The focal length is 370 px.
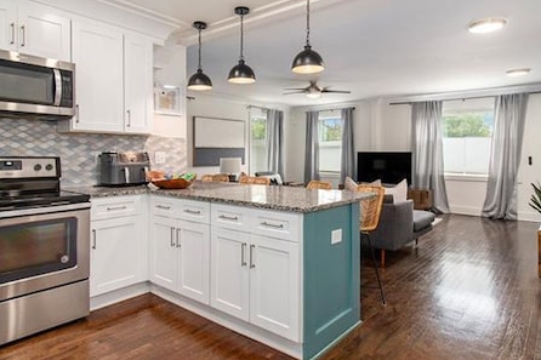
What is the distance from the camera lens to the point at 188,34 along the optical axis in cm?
390

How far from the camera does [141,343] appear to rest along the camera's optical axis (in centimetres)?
243

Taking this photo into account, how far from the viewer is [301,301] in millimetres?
2198

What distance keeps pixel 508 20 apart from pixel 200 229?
11.3ft

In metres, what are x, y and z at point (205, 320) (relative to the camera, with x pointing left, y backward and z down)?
(0.49, -2.77, 1.04)

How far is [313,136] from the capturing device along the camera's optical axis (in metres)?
9.72

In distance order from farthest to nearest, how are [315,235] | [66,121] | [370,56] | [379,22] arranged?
[370,56] > [379,22] > [66,121] > [315,235]

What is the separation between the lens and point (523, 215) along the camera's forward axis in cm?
719

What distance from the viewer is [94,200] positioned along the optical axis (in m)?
2.80

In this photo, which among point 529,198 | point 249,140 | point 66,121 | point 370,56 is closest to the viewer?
point 66,121

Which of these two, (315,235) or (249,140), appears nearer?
(315,235)

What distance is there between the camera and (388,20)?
3.53m

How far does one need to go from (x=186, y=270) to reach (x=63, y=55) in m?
2.00

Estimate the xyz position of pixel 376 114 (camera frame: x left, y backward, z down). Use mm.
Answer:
(-2422, -8670, -1517)

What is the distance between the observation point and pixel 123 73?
3.32m

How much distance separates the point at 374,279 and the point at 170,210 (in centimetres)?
214

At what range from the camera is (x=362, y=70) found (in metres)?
5.72

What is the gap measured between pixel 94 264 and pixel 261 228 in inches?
56.5

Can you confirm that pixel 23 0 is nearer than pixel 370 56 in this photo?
Yes

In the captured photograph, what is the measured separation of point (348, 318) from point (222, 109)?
6344mm

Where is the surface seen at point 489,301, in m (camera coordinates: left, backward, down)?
(-1.83, -3.27, 1.01)

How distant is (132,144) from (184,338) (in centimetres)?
203
